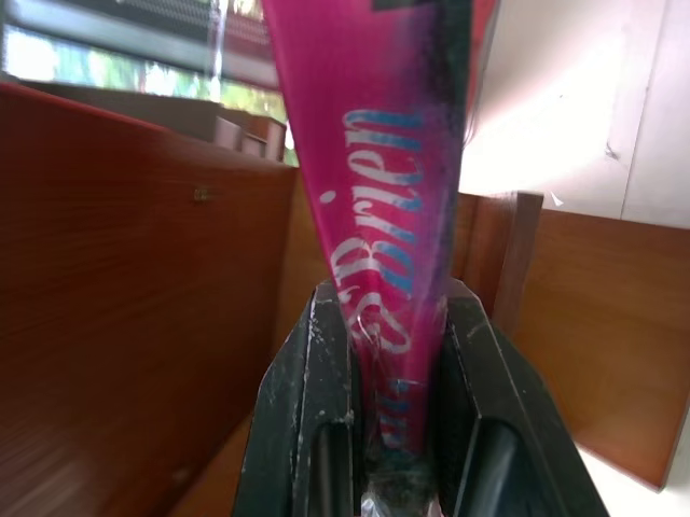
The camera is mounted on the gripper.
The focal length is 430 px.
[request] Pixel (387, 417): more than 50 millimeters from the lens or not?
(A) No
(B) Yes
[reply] (B)
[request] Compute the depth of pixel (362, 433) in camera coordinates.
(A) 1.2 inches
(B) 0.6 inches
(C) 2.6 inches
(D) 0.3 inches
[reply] (C)
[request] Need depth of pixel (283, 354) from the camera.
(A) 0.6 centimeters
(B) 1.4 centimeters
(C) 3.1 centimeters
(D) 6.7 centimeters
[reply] (D)
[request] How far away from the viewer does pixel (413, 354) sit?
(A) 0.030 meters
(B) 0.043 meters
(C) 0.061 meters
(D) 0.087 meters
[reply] (C)
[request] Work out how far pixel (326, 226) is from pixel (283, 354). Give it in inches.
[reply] 0.9 inches
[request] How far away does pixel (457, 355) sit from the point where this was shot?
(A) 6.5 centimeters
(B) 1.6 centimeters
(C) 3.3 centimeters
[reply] (A)
